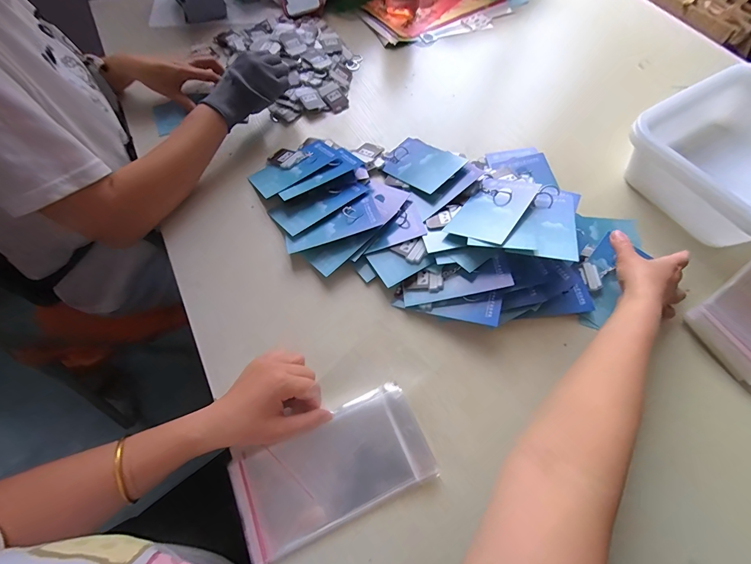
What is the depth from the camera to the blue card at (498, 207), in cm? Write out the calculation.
Opposite edges: (444, 229), (540, 186)
Physical span across the view ≈ 14.1 cm
Span in the image = √((540 − 444)² + (229 − 186)²) = 105 px
Focal length ≈ 350 px
Depth = focal length × physical span / span in the image = 350 × 14.1 / 105 = 47.0 cm
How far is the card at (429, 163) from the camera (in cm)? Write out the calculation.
Opposite edges: (382, 170), (467, 161)
Physical span across the view ≈ 13.2 cm
Span in the image = √((467 − 382)² + (170 − 161)²) = 85 px
Depth = focal length × physical span / span in the image = 350 × 13.2 / 85 = 54.4 cm
